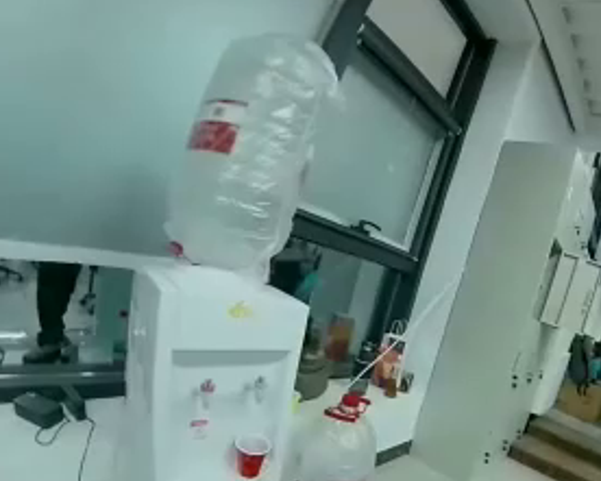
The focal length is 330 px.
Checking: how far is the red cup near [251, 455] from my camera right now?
2.1 ft
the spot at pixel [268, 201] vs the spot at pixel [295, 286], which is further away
The spot at pixel [295, 286]
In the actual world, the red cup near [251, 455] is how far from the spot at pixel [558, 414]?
8.6 ft
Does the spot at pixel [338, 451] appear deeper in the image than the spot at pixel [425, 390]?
No
